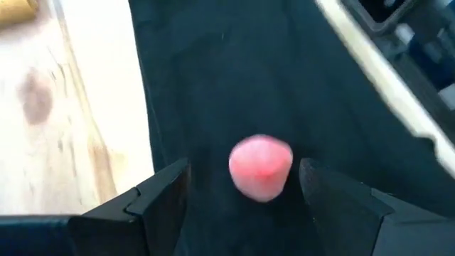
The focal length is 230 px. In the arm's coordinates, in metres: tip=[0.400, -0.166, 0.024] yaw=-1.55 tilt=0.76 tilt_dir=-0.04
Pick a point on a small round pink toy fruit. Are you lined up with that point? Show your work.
Small round pink toy fruit: at (259, 167)
Where the gripper would land if lowered vertically: (247, 175)
Offset right in the picture ~ 0.006 m
Offset up in the picture ~ 0.004 m
Picture right, in the arm's axes = (cos(yaw), sin(yaw)) = (cos(-1.55), sin(-1.55)) = (0.021, -1.000)
Picture up, in the arm's axes = (-sin(yaw), cos(yaw)) = (1.000, 0.021)
Move = offset right * picture right + offset up * picture up = 0.006 * (0.021, -1.000) + 0.004 * (1.000, 0.021) = (0.004, -0.006) m
Goal = tip + move = (0.400, -0.166) + (0.004, -0.006) = (0.404, -0.172) m
Length of the move = sqrt(0.004**2 + (-0.006)**2) = 0.007 m
Lined up (within 0.02 m)? 0.007 < 0.02, so yes
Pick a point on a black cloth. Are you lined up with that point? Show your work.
Black cloth: at (212, 71)
Where the gripper would land if lowered vertically: (247, 175)
Offset right in the picture ~ -0.020 m
Offset up in the picture ~ 0.080 m
Picture right, in the arm's axes = (cos(yaw), sin(yaw)) = (cos(-1.55), sin(-1.55)) = (0.021, -1.000)
Picture up, in the arm's axes = (-sin(yaw), cos(yaw)) = (1.000, 0.021)
Move = offset right * picture right + offset up * picture up = -0.020 * (0.021, -1.000) + 0.080 * (1.000, 0.021) = (0.080, 0.022) m
Goal = tip + move = (0.400, -0.166) + (0.080, 0.022) = (0.480, -0.144) m
Length of the move = sqrt(0.080**2 + 0.022**2) = 0.083 m
Lined up (within 0.02 m)? 0.083 >= 0.02, so no
